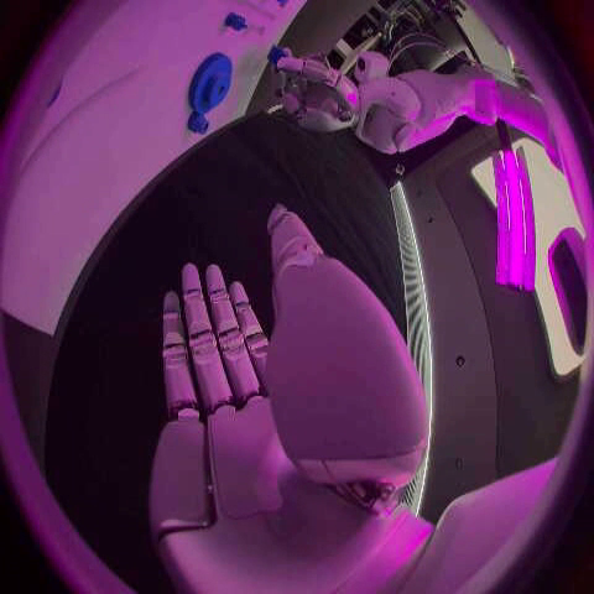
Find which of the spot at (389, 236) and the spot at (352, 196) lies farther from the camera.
spot at (389, 236)
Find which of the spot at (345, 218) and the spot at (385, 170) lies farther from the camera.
spot at (385, 170)
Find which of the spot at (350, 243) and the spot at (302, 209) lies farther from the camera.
spot at (350, 243)
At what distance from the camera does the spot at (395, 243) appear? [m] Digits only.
1.68
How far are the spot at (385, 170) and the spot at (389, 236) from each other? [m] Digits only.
1.32
